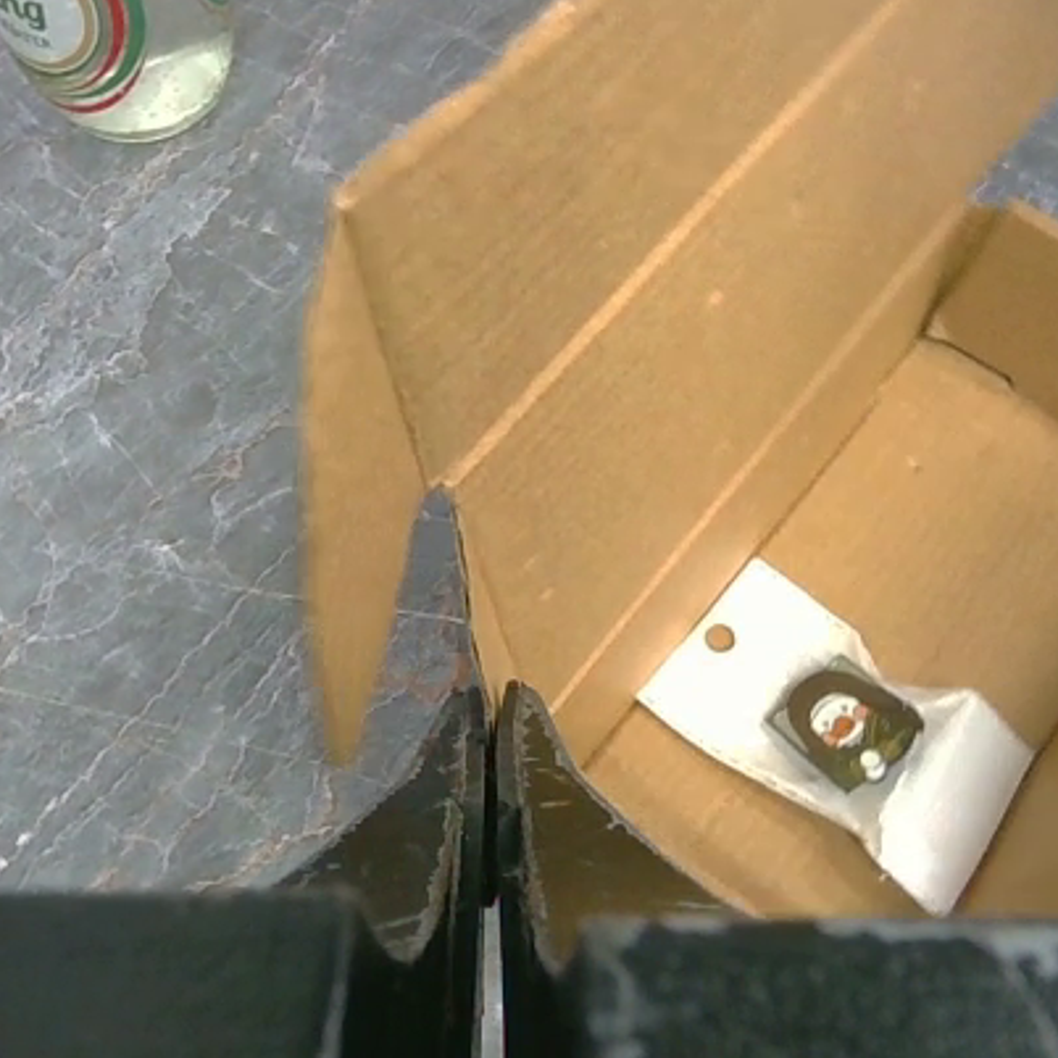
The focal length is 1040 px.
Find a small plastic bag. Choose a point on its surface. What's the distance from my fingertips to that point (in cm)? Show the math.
Where the fingertips would meet: pixel (492, 719), depth ≈ 14.9 cm
Small plastic bag: pixel (775, 688), depth ≈ 25.6 cm
Ahead = object depth - fingertip depth = 25.6 - 14.9 = 10.7 cm
Right of the fingertips ≈ 6.8 cm
Down from the fingertips ≈ 0.6 cm
Distance = √(ahead² + right² + down²) = √(10.7² + 6.8² + 0.6²) = 12.7 cm
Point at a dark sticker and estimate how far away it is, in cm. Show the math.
Location: (840, 719)
Opposite edges: (796, 685), (895, 762)
Size in pixels = √((895 - 796)² + (762 - 685)²) = 125 px
Actual size ≈ 2.9 cm
Depth = focal length · actual size / size in pixels = 1040 · 2.9 / 125 = 24.1 cm
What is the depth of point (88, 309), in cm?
29.2
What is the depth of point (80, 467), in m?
0.28
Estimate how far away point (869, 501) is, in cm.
27.8
